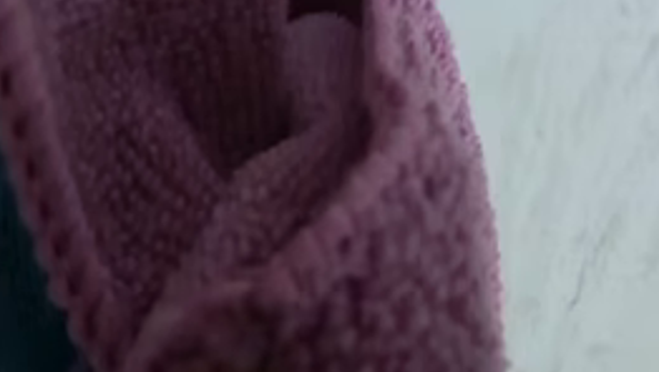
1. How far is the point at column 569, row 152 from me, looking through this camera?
38.2 centimetres
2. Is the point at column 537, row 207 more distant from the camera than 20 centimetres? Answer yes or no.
yes
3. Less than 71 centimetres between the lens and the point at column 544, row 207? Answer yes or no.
yes
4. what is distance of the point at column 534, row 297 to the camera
43.7 centimetres
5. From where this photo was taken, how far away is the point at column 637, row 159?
38.2 centimetres
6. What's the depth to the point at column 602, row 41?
34.9 centimetres
